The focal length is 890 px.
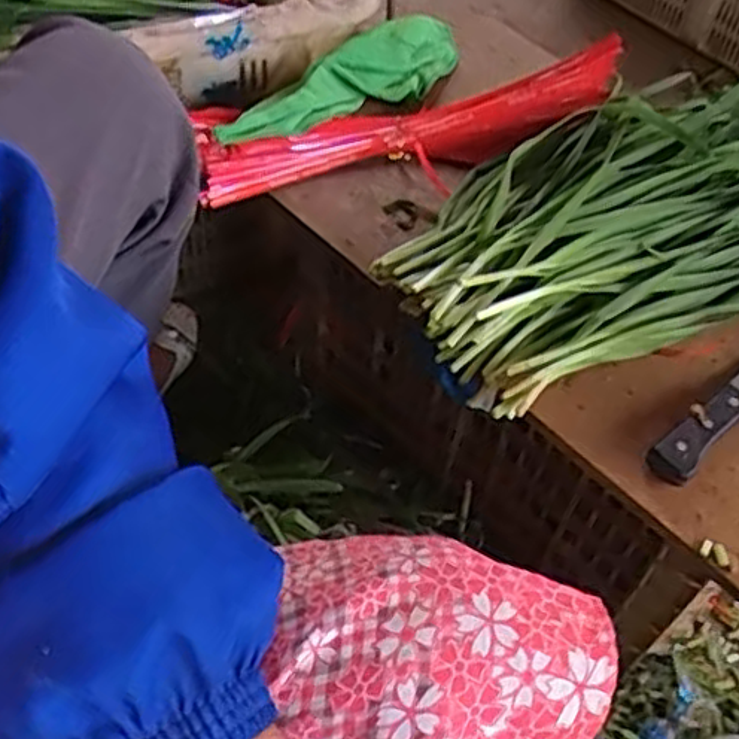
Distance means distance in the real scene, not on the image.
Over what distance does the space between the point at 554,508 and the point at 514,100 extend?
34.7 centimetres

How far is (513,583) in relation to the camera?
376mm

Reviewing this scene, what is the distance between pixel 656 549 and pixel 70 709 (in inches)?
18.47

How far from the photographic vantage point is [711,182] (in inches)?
26.46

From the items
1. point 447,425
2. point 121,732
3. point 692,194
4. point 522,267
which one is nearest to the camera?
point 121,732

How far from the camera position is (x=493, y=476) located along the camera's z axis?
75.2 cm

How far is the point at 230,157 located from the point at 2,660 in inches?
20.20

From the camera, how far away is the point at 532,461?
701mm

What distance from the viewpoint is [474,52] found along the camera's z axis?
1008 millimetres

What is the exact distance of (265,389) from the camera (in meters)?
0.900

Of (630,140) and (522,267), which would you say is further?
(630,140)

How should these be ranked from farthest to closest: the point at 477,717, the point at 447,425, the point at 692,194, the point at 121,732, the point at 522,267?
the point at 447,425, the point at 692,194, the point at 522,267, the point at 477,717, the point at 121,732

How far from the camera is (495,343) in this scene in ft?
2.018

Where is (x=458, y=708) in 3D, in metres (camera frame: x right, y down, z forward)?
(0.034, 0.131, 0.336)

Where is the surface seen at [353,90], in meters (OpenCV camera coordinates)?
(-0.013, -0.247, 0.793)

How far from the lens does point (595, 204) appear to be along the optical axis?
2.050 ft

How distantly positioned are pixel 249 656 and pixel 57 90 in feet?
1.223

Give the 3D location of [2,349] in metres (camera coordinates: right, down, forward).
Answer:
(-0.115, -0.006, 0.282)

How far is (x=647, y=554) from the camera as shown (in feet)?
2.126

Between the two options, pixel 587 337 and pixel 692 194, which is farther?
pixel 692 194

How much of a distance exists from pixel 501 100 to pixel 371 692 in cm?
56.0

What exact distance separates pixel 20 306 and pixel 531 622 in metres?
0.231

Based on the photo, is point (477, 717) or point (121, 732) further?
point (477, 717)
